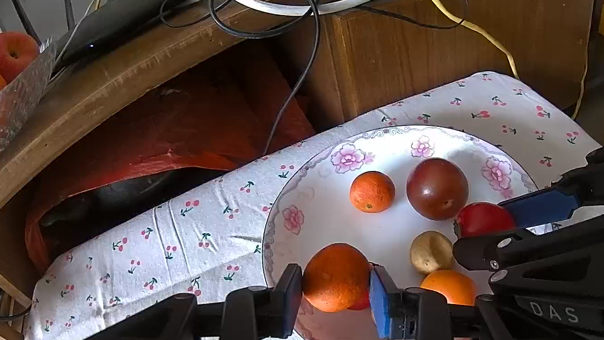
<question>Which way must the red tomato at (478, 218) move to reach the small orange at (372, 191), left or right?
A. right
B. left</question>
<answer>B</answer>
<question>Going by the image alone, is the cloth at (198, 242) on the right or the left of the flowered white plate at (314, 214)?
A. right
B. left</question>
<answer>B</answer>
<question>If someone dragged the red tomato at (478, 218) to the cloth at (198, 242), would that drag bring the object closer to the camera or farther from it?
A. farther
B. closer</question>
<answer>A</answer>
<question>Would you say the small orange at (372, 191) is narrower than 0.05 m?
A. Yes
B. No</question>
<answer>A</answer>
